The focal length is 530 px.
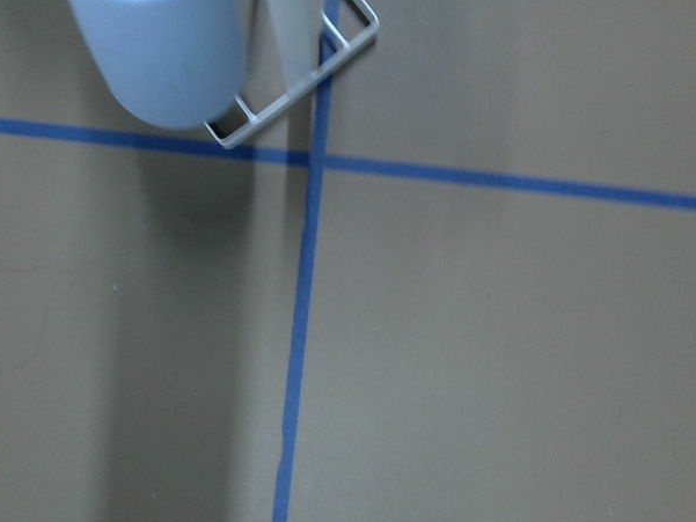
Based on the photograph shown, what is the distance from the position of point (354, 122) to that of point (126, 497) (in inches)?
11.67

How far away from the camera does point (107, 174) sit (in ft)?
1.167

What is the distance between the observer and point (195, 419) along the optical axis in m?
0.361

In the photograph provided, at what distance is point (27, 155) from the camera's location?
353 millimetres

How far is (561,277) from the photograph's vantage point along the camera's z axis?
0.371m

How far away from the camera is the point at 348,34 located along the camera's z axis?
36.0 cm

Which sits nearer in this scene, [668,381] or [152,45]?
[152,45]

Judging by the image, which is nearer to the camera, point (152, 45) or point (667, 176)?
point (152, 45)

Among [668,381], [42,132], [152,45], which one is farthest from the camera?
[668,381]

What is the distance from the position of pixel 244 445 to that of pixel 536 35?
0.345 metres

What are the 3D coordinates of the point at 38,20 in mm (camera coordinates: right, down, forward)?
(-206, -161, 352)

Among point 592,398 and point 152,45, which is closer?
point 152,45

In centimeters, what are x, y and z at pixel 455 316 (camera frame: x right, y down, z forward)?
(7.4, 3.8, 36.8)

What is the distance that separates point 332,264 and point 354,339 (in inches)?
2.11

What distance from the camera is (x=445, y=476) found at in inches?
14.55

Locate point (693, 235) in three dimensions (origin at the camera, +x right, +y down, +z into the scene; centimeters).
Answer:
(24.3, -1.8, 37.6)

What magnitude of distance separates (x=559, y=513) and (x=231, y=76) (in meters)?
0.356

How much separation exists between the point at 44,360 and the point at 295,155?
217 mm

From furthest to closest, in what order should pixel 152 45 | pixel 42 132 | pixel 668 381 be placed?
pixel 668 381 > pixel 42 132 > pixel 152 45

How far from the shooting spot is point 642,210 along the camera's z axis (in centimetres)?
37.4

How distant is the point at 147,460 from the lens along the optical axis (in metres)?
0.360

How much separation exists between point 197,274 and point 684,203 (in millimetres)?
342

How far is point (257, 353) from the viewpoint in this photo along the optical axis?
36.2 centimetres
